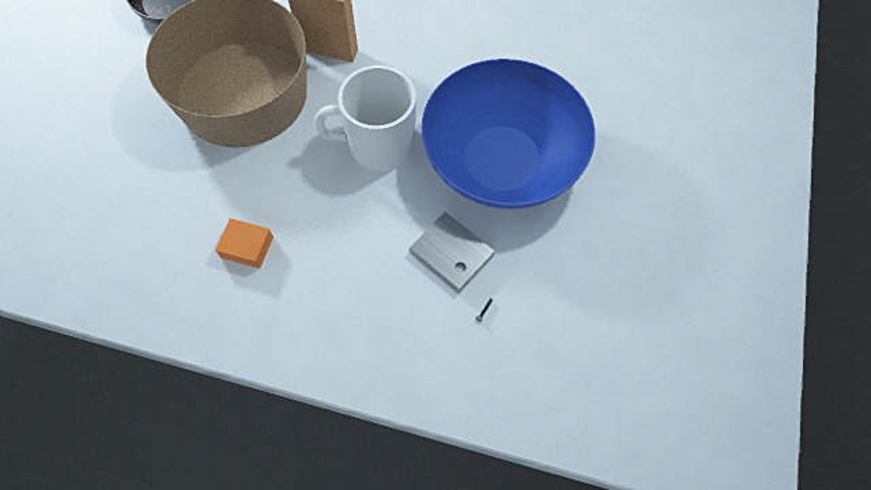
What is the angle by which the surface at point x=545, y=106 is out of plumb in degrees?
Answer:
43
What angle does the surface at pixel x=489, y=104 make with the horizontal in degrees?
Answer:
41
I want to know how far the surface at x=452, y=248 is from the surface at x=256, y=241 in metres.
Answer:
0.192
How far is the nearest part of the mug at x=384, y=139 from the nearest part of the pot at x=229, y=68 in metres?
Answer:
0.039
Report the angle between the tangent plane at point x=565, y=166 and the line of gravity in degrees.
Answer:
44
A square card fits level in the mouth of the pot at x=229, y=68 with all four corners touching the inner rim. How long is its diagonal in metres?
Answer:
0.160
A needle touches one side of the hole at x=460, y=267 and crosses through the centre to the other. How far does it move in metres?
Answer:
0.011
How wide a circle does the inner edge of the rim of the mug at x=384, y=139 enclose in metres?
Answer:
0.068
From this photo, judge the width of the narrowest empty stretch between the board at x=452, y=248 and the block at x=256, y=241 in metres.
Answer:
0.139
